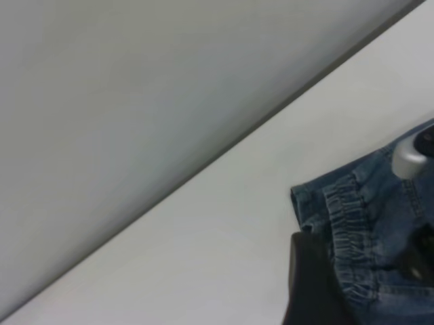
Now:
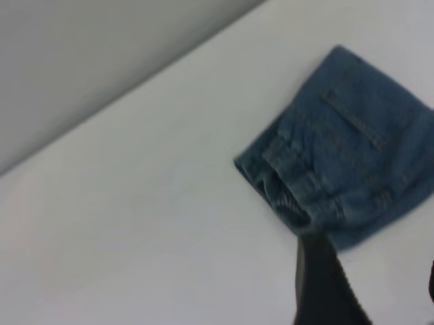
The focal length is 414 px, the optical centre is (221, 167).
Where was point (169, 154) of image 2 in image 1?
[196, 301]
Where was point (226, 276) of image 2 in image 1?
out of view
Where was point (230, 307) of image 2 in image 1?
out of view
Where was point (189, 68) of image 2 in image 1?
[219, 179]
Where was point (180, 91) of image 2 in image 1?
[207, 211]
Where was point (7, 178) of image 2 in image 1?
out of view
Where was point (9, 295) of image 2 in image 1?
out of view
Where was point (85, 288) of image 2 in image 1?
out of view
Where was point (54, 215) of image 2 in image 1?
out of view
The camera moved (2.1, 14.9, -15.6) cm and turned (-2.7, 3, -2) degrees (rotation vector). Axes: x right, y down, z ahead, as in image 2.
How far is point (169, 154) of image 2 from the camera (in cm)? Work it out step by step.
In image 1: (196, 301)
Lens distortion: small
Without the rotation = (196, 301) rotated by (2.7, -3, 2) degrees = (170, 279)
Parallax in y = 279 - 154 = 125 px
Pixels from centre = 279 - 167 = 112 px
Depth = (focal length * move down - pixels from centre * move ahead) / parallax = (414 * 14.9 - 112 * (-15.6)) / 125 = (6168.6 - (-1747.2)) / 125 = 7915.8 / 125 = 63.3 cm
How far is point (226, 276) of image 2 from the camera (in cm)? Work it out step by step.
In image 1: out of view, so can't triangulate
Depth: about 57.5 cm
